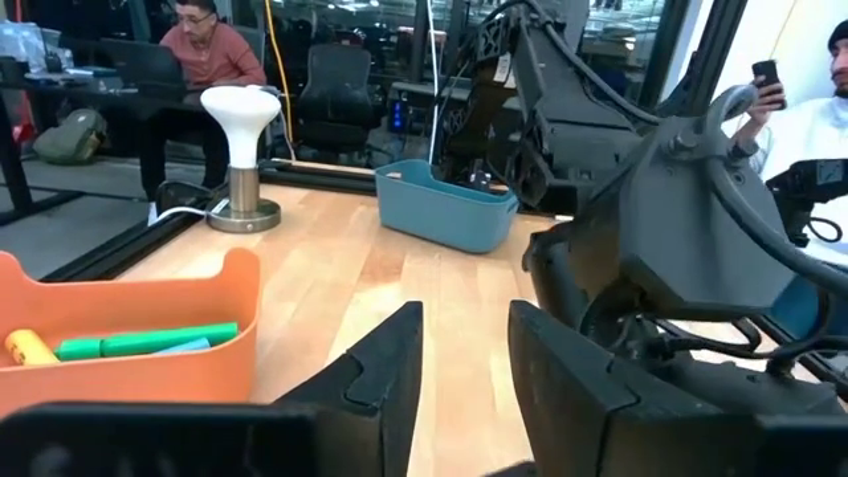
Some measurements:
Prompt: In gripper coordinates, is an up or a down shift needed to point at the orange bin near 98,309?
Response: Down.

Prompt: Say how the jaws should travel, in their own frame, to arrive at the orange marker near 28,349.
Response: Left by 30.3 centimeters, down by 12.4 centimeters and forward by 16.8 centimeters.

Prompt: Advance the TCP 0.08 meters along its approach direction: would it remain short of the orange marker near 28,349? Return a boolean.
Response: True

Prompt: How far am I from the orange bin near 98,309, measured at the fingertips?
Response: 36.8 centimeters.

